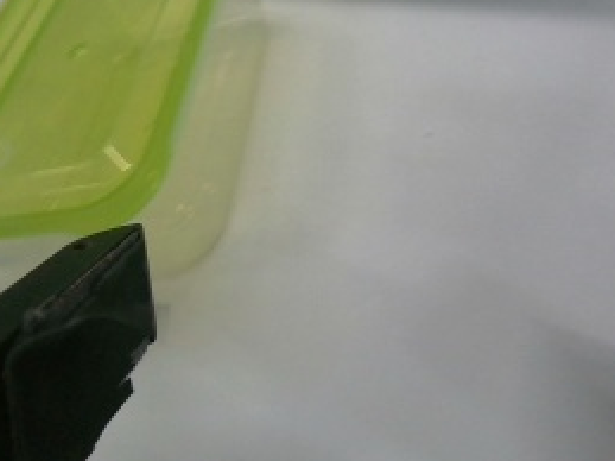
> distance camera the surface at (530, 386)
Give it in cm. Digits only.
12.0
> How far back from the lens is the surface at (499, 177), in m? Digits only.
0.149
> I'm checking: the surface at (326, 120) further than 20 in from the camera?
No.
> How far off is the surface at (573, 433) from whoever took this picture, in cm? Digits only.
11.2
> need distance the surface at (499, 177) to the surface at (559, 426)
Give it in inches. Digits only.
2.8
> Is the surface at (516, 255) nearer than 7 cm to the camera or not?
No.
